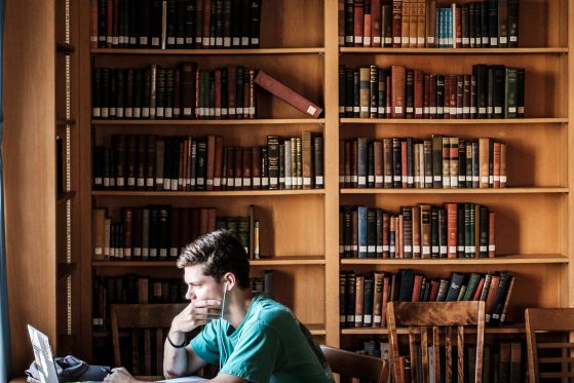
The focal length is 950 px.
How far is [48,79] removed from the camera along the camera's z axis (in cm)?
373

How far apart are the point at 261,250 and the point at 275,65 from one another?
908 millimetres

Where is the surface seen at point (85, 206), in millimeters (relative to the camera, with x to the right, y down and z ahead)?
(-923, 69, 4401)

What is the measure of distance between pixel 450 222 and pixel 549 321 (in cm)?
75

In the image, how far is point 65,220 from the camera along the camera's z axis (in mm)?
4288

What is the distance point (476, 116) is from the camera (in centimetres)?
450

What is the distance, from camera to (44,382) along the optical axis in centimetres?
340

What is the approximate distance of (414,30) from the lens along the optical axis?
14.6 feet

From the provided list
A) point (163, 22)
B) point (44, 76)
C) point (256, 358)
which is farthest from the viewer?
point (163, 22)

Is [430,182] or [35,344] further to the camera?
[430,182]

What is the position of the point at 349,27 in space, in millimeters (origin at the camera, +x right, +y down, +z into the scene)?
(297, -778, 4465)

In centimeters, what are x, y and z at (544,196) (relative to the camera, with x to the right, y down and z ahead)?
(129, 3, 474)

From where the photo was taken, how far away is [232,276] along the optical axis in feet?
10.9

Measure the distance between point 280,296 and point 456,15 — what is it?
1603mm

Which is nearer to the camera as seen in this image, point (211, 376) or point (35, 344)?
point (35, 344)

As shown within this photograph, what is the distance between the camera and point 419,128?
4686 mm

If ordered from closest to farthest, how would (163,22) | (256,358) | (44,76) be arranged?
(256,358) → (44,76) → (163,22)

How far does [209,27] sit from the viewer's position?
14.5 feet

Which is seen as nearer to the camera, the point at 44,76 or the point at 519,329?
the point at 44,76

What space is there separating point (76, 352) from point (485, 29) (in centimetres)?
242

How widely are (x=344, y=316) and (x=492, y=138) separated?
1148mm

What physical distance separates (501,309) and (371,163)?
0.95m

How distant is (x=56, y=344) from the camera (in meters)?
3.88
